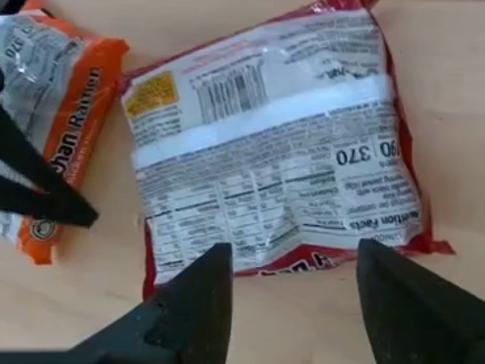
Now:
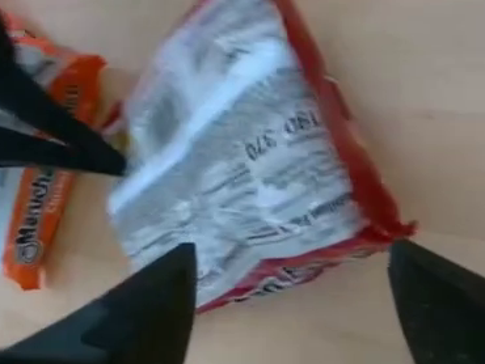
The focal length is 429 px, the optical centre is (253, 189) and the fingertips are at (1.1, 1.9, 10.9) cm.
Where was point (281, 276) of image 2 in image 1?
[310, 260]
